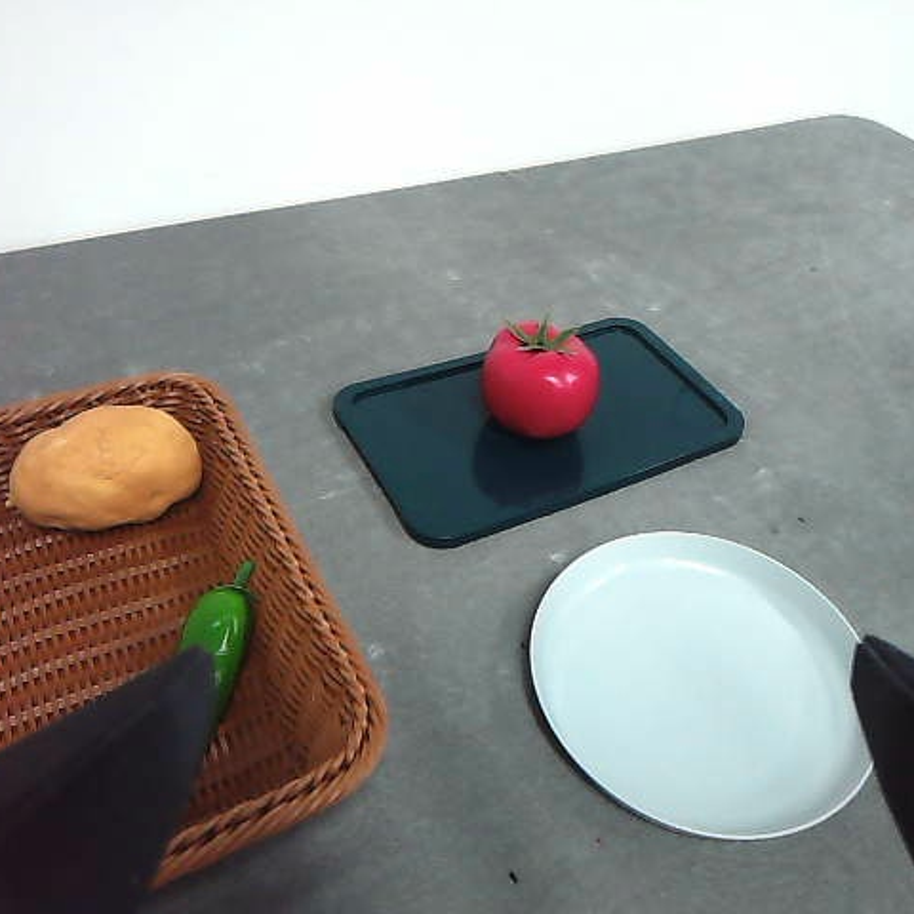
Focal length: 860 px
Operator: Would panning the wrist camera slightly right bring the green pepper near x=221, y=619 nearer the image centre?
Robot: no
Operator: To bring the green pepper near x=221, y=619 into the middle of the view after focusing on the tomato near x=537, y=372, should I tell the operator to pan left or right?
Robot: left
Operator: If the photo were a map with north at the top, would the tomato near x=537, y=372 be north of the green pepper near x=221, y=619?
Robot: yes
